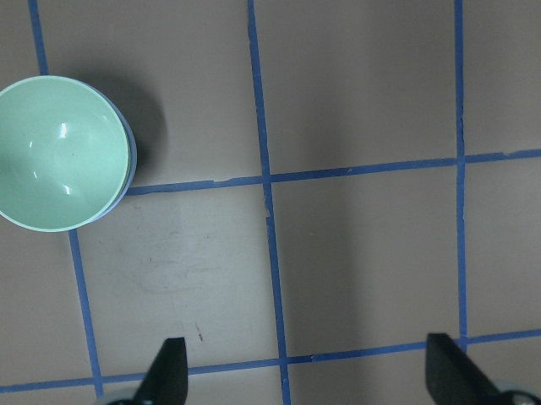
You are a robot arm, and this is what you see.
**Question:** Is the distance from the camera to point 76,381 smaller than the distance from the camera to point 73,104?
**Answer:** no

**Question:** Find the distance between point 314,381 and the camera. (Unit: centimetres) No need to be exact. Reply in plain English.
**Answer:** Seen from the camera, point 314,381 lies at a depth of 51 centimeters.

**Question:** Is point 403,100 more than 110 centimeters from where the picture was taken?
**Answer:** no

